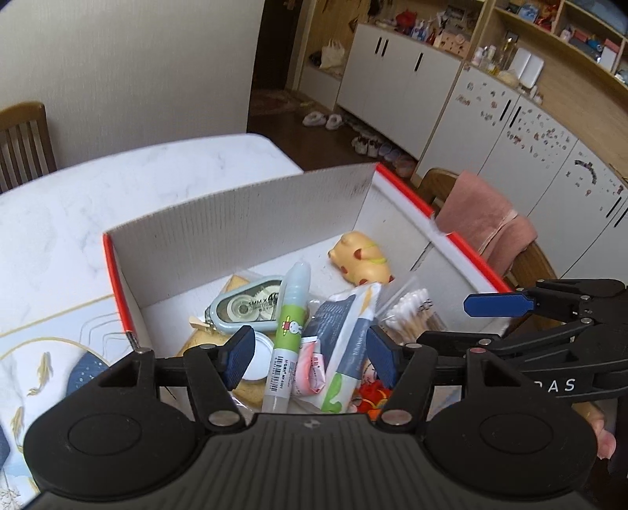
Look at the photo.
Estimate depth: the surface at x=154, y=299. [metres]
Approximately 0.256 metres
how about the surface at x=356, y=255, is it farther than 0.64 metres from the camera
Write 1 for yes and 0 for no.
0
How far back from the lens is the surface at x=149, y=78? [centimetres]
Approximately 81.8 centimetres
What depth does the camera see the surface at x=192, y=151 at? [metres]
Approximately 0.446 metres
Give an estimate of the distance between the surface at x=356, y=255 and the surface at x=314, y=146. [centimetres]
Approximately 197.3 centimetres
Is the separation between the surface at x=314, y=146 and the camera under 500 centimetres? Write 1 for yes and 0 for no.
1
